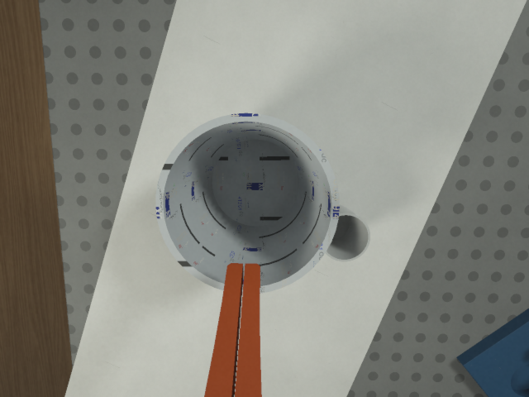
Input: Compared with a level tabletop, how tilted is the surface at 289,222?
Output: approx. 83 deg
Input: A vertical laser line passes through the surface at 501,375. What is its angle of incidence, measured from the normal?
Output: approx. 0 deg
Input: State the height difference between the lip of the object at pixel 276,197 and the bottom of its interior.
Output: approx. 4.1in
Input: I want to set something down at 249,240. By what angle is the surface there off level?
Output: approx. 84 deg
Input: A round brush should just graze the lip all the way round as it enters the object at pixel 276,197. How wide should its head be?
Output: approx. 3.4in
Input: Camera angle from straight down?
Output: approx. 10 deg
